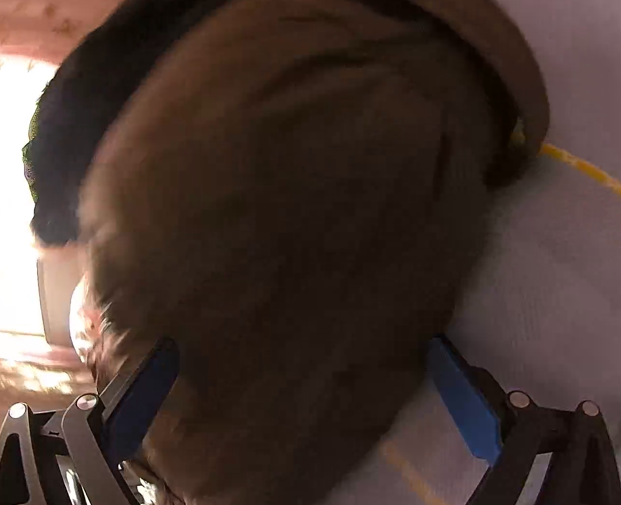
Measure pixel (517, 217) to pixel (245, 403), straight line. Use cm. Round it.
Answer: 13 centimeters
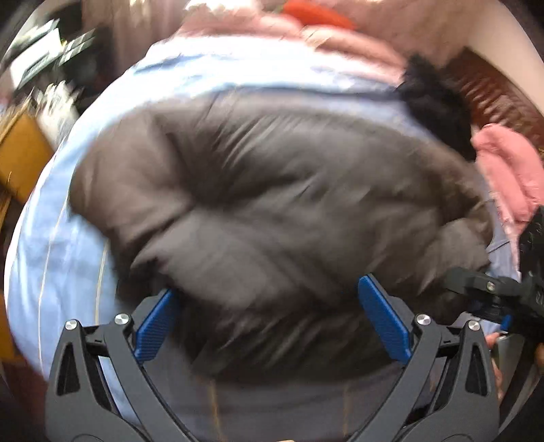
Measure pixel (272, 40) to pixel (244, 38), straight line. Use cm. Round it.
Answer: 11 centimeters
